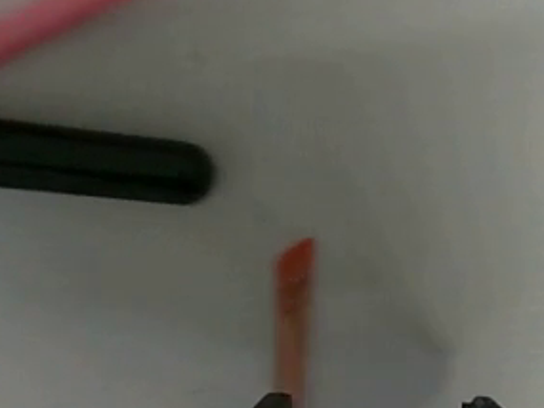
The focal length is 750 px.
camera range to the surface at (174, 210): 6 inches.
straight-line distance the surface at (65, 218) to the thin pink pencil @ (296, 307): 2 inches.
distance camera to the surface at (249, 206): 6 inches.
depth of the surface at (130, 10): 5 inches.
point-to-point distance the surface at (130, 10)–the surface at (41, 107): 1 inch.
